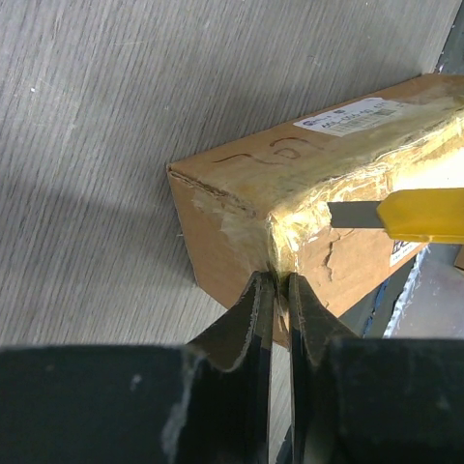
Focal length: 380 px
Looking down the gripper's axis, the fingertips are behind the box @ <251, 195> by 1.5 cm.
The white label @ <367, 113> lies roughly 11.6 cm from the fingertips.
To grasp the yellow ribbed plastic utility knife @ <427, 215>, the jaws have to slide right.
From the viewpoint of this photo, the yellow ribbed plastic utility knife @ <427, 215> is 10.3 cm away.
In the left-right direction, the box @ <251, 195> is displaced from the claw by 0.9 cm left.
